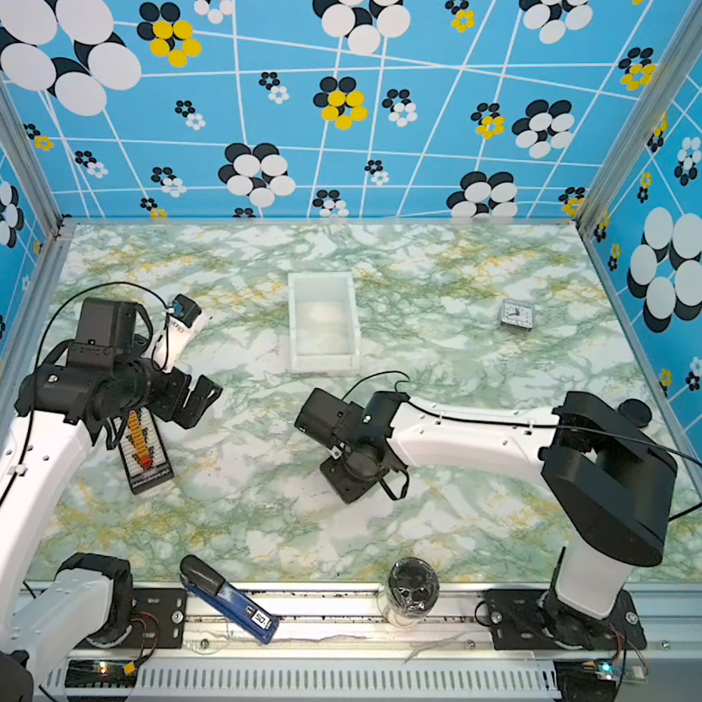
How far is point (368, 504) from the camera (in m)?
0.848
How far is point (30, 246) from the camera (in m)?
1.198
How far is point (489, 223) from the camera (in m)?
1.238
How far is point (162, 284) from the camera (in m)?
1.125
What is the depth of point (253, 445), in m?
0.910
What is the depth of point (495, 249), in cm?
117.5
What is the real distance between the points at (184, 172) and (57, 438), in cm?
76.5
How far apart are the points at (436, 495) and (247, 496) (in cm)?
29.2
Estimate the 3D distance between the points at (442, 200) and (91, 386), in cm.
92.6
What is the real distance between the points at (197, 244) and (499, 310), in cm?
62.9
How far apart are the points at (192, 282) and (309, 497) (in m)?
0.479
